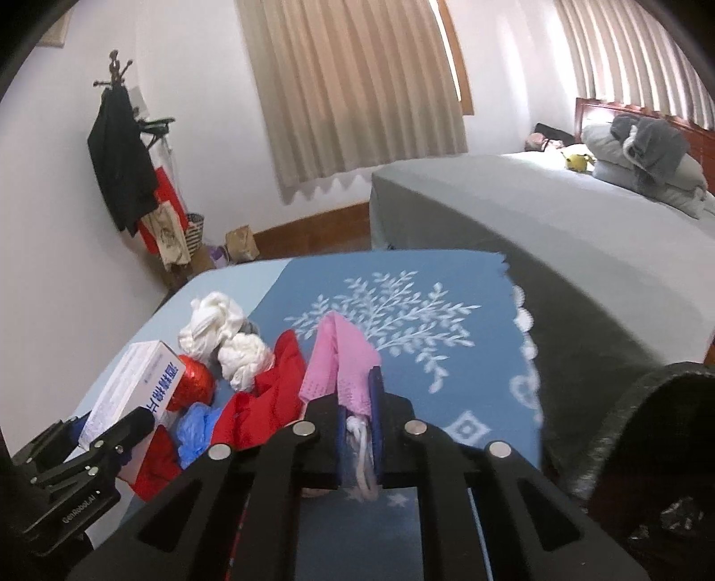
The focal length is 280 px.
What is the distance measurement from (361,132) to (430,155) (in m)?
0.584

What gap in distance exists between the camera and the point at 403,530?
4.65 inches

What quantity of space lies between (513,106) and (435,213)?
2243 millimetres

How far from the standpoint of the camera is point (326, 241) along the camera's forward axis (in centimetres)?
219.8

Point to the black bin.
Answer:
(662, 447)

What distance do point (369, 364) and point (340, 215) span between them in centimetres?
213.0

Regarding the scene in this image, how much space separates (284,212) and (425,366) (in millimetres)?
2075

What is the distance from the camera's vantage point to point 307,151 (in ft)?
5.694

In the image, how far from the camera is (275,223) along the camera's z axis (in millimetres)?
2068

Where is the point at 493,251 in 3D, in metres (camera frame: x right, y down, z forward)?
(0.327, -0.128, 0.599)

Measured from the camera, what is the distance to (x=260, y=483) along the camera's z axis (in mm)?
53

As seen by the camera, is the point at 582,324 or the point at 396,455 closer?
the point at 396,455

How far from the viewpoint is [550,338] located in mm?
447

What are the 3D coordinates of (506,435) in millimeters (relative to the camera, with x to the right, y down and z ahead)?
(101, 90, 152)

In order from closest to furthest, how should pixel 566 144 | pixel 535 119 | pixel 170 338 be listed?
1. pixel 170 338
2. pixel 566 144
3. pixel 535 119

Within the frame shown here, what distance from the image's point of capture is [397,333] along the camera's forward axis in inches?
10.29

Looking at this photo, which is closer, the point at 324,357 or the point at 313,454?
the point at 313,454

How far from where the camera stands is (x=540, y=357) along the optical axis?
1.593ft

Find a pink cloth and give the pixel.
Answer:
[340, 362]
